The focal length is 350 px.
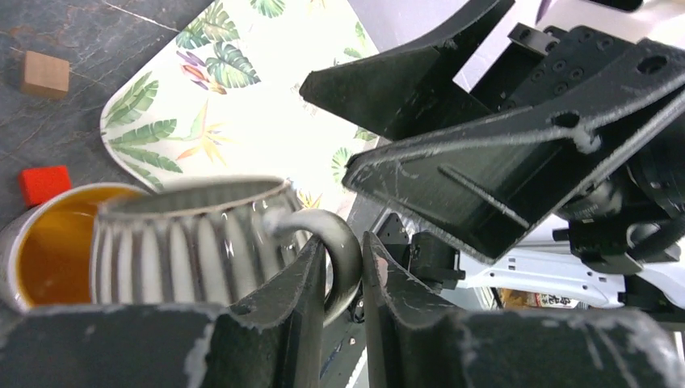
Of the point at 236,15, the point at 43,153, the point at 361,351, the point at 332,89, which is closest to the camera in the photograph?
the point at 332,89

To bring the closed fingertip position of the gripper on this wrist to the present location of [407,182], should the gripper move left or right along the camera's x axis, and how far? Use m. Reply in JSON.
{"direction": "right", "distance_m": 0.024}

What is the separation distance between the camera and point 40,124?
272 mm

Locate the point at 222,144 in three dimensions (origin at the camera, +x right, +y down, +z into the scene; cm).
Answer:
(-13.9, -5.6, 38.5)

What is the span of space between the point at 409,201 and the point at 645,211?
0.191m

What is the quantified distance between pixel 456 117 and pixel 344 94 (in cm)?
6.6

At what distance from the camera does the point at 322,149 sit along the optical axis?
0.506 m

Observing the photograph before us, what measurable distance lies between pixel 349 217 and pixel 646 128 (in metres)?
0.440

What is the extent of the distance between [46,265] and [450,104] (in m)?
0.313

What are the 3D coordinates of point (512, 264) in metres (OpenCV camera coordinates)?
(0.213, 0.090, 0.450)

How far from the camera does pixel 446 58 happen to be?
0.625ft

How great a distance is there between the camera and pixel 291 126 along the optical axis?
46.4cm

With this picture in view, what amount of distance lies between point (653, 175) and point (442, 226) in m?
0.135

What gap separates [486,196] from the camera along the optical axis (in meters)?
0.144

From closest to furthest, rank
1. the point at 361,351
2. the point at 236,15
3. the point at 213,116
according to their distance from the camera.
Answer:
the point at 213,116 → the point at 236,15 → the point at 361,351

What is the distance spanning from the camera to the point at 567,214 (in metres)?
0.229

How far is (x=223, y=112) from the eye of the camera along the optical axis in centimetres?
39.0

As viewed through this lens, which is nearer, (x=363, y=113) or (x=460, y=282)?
(x=363, y=113)

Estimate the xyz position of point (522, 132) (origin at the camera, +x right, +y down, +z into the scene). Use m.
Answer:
(0.062, -0.022, 0.123)

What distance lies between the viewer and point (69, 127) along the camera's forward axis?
286 millimetres

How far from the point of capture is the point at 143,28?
1.112ft

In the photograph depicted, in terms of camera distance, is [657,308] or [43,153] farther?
[657,308]

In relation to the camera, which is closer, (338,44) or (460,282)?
(460,282)

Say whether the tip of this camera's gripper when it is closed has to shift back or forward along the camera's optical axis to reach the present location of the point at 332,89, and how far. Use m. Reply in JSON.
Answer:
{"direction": "forward", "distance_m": 0.031}

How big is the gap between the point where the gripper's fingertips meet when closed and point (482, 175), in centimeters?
6.2

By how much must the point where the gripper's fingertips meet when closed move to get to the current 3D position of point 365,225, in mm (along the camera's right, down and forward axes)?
(31, 31, 425)

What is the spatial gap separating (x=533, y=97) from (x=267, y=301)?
15.4 cm
